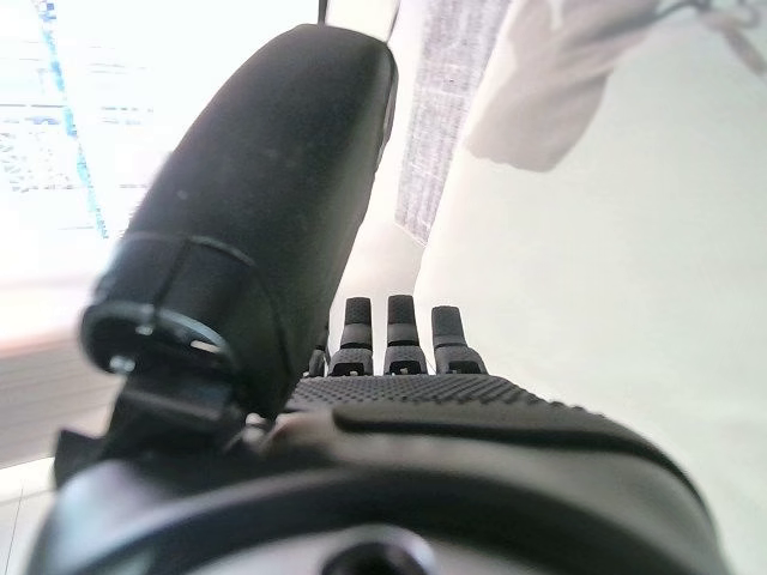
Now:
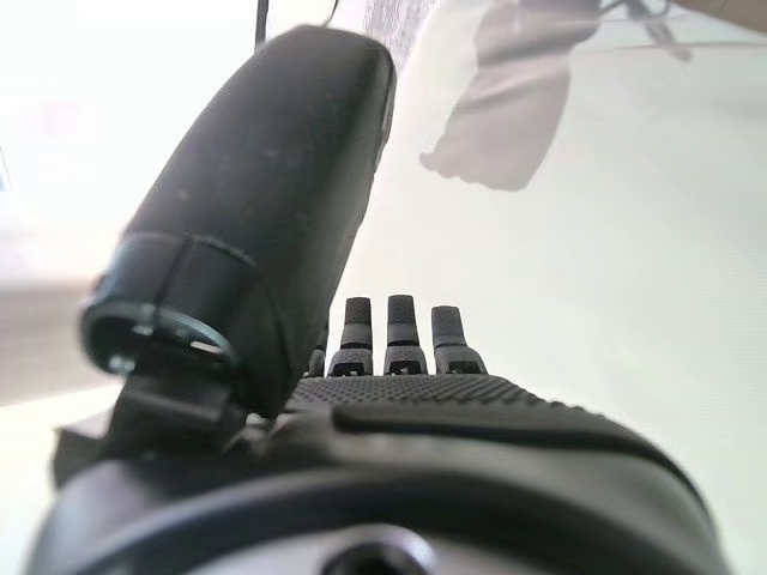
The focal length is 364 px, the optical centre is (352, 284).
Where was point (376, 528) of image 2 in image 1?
moved
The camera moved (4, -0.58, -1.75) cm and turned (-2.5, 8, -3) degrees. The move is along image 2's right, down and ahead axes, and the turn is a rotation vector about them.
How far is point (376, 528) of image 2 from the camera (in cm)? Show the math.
Match in image 1: it moved, so can't triangulate
Depth by eye: about 4.9 cm
